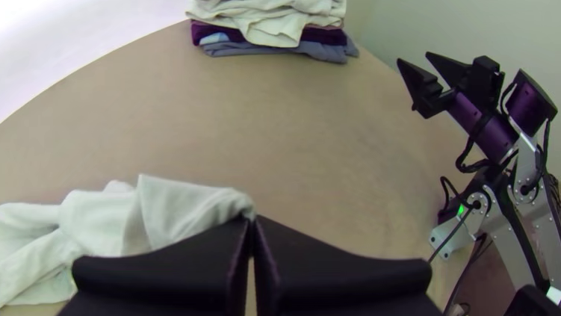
### From the camera, how far is the spot at (379, 13), in mm?
1497

### Is the spot at (349, 78) in excess of 300 mm from the lens? Reply YES or NO.
YES

### What's the camera depth reading for the spot at (420, 254), in mm?
324

### Please compare the spot at (433, 33) and the spot at (441, 149) and say which is nearer to the camera.
spot at (441, 149)

### If I drew a straight line from the spot at (386, 126) to the spot at (441, 149), how long would it be, in mm?
138

### Roughly how far is the spot at (420, 254) from the spot at (349, 78) in the actual scene, in mm?
350

### Between the spot at (379, 13) and the spot at (102, 45), how far is it, in mm?
1702

### I'd like the distance from the camera to the spot at (386, 126). Give it in mm.
442

